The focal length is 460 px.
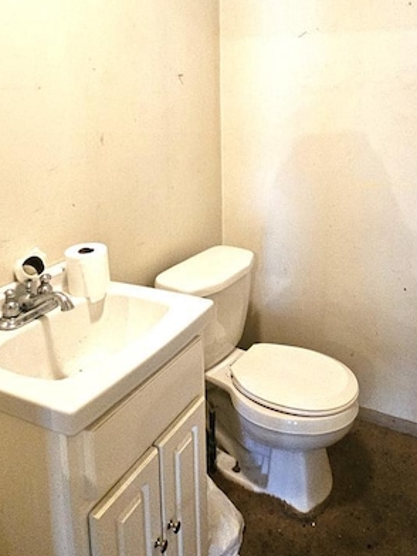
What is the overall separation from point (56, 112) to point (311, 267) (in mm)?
1233

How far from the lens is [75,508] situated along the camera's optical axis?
2.82ft

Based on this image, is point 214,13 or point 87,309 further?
point 214,13

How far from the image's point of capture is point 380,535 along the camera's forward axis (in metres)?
1.62

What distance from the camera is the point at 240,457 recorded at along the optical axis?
1832 mm

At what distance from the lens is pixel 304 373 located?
165cm

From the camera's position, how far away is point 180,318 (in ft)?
3.55

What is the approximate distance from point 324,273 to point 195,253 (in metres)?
0.55

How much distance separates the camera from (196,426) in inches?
48.1

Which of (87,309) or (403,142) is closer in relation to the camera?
(87,309)

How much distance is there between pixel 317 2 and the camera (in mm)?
1595

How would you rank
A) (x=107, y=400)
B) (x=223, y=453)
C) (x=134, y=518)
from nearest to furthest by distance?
(x=107, y=400)
(x=134, y=518)
(x=223, y=453)

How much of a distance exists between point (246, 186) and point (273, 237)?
25 cm

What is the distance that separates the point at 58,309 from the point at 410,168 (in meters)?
1.31

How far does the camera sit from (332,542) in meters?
1.60

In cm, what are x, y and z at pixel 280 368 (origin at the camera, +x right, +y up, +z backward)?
(25, -29, -169)

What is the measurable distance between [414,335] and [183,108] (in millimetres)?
1251

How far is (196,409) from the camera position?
1209mm

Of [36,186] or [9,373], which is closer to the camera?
[9,373]

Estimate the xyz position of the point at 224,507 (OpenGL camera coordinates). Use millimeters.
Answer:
(52, -676, -1575)

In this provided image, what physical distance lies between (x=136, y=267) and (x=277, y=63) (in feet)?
3.23

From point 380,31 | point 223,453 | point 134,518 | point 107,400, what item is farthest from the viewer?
point 223,453

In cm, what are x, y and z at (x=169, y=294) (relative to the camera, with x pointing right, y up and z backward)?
(-10, -3, -119)
